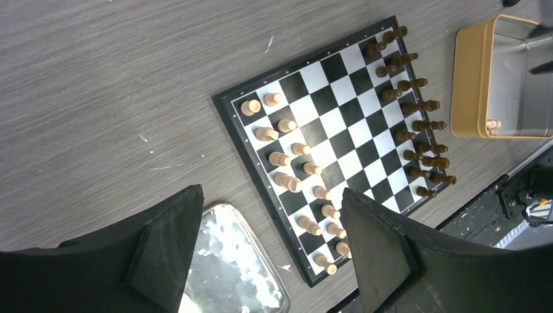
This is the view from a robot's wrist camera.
Prompt: How deep is the board at x=339, y=130 relative to the fingertips, in the gripper's pointing direction?
Response: 187 mm

Prompt: How far should the hand move laterally to line up with the board at x=339, y=130?
Response: right by 88 mm

